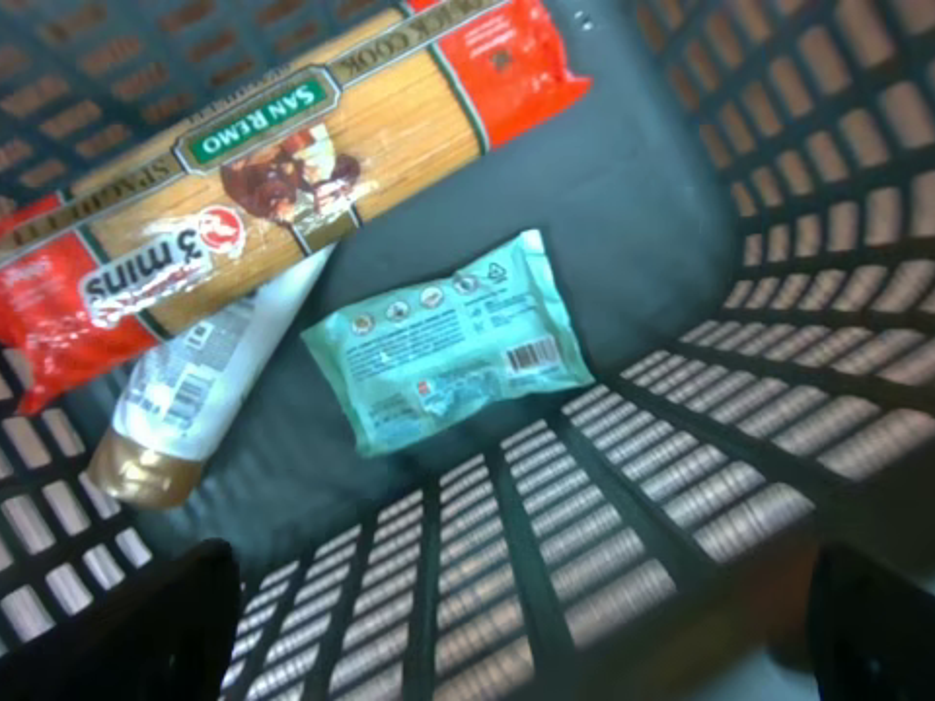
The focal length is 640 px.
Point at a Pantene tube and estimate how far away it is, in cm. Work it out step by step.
Pixel: (193, 376)
Opposite edges: (170, 343), (250, 390)
Apparent size = sqrt((250 - 170)^2 + (390 - 343)^2) = 93 px
Real size ≈ 4.3 cm
Depth = focal length * real size / apparent size = 640 * 4.3 / 93 = 29.6 cm
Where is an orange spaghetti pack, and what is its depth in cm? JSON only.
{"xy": [90, 275], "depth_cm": 27.0}
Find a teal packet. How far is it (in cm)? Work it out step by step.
Pixel: (454, 343)
Opposite edges: (333, 388), (564, 305)
Apparent size = sqrt((564 - 333)^2 + (388 - 305)^2) = 245 px
Real size ≈ 13.1 cm
Depth = focal length * real size / apparent size = 640 * 13.1 / 245 = 34.2 cm
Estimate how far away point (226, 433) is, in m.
0.341
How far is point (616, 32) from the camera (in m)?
0.350
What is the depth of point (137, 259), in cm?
27.4
